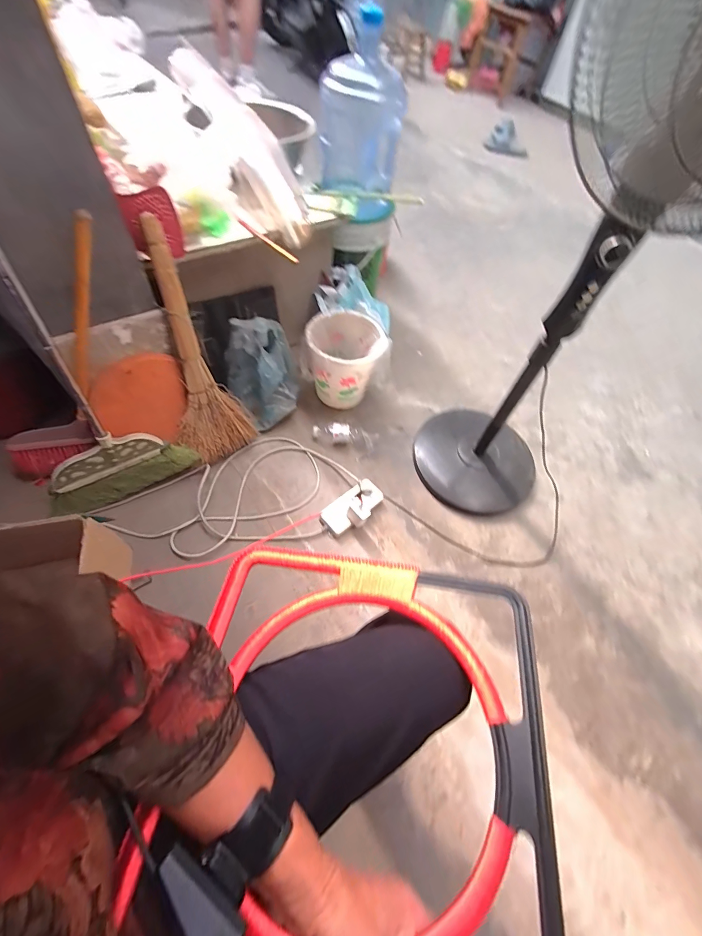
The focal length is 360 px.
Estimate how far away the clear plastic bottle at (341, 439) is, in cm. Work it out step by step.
Edges: (312, 428), (377, 445)
Real size: about 20.6 cm
Size in the image = sqrt((377 - 312)^2 + (445 - 428)^2) = 67 px
Distance = focal length * real size / size in the image = 360 * 20.6 / 67 = 110.7 cm
